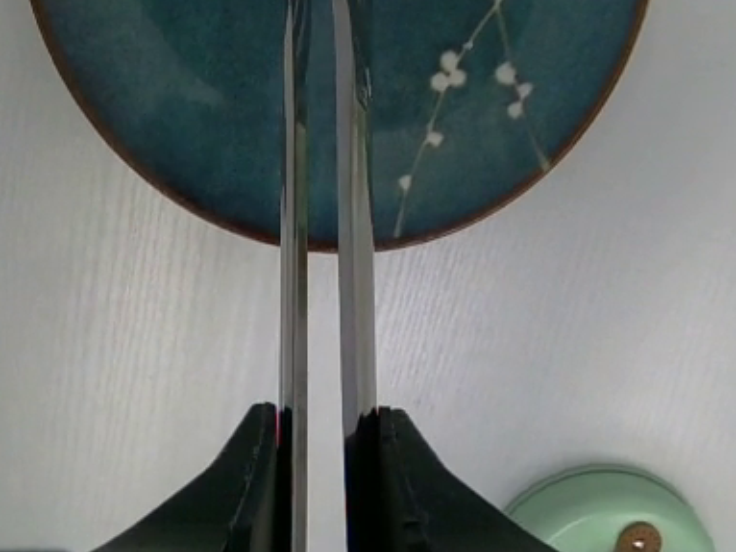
Input: Which is nearest the camera out of pixel (x=498, y=316) and the blue plate at (x=152, y=52)? Use a full sentence.
Output: In this photo, of pixel (x=498, y=316) and the blue plate at (x=152, y=52), the one closer to the camera is the blue plate at (x=152, y=52).
Input: Depth check: which is nearer the camera, pixel (x=133, y=466) or pixel (x=125, y=47)? Use a full sentence.
Output: Out of pixel (x=133, y=466) and pixel (x=125, y=47), closest to the camera is pixel (x=125, y=47).
Input: What distance separates pixel (x=139, y=212) from the camera? Round it. Use a full sentence.
Output: Looking through the camera, pixel (x=139, y=212) is about 12 inches away.
